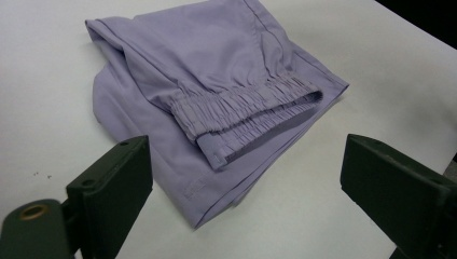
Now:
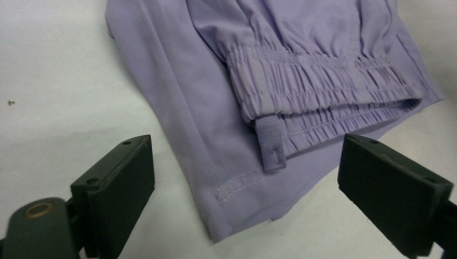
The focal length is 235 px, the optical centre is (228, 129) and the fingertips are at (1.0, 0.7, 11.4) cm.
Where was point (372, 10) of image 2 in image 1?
[268, 48]
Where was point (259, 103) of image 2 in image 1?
[194, 129]
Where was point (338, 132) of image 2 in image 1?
[262, 131]
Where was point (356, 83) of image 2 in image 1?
[265, 96]
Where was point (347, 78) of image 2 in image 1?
[258, 95]
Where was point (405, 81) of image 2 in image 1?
[303, 83]
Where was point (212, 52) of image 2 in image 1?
[162, 110]
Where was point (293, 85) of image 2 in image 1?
[219, 112]
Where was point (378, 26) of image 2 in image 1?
[275, 56]
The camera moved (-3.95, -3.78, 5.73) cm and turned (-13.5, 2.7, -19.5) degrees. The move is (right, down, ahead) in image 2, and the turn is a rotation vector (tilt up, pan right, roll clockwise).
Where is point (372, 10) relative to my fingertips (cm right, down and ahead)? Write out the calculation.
Same point in image 1: (268, 48)
Lens distortion: small
Without the rotation = (268, 48) rotated by (13.5, -2.7, 19.5) degrees = (298, 1)
Shift in x = 298 - 372 = -74 px
Pixels from centre = 298 - 228 = 70 px
Depth = (focal length * move right - pixels from centre * move ahead) / shift = (235 * (-3.95) - 70 * 5.73) / (-74) = (-928.25 - 401.1) / (-74) = -1329.35 / (-74) = 18.0 cm
Right of the camera ≈ 11.2 cm
Down from the camera ≈ -9.3 cm
Offset = (right, down, depth) - fingertips = (11.2, -9.3, 18.0) - (1.0, 0.7, 11.4) = (10.2, -10.0, 6.6) cm
Between the fingers? no
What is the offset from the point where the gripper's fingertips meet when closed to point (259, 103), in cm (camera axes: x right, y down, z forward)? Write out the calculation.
Same point in image 1: (194, 129)
Lens distortion: small
Without the rotation = (194, 129) rotated by (13.5, -2.7, 19.5) degrees = (193, 59)
Shift in x = 193 - 259 = -66 px
Pixels from centre = 193 - 228 = -35 px
Depth = (focal length * move right - pixels from centre * move ahead) / shift = (235 * (-3.95) - (-35) * 5.73) / (-66) = (-928.25 - (-200.55)) / (-66) = -727.7 / (-66) = 11.0 cm
Right of the camera = (x - centre x) * depth / focal length = (259 - 228) * 11.0 / 235 = 1.5 cm
Down from the camera = (y - centre y) * depth / focal length = (103 - 129) * 11.0 / 235 = -1.2 cm
Offset = (right, down, depth) - fingertips = (1.5, -1.2, 11.0) - (1.0, 0.7, 11.4) = (0.5, -1.9, -0.4) cm
Between the fingers? no
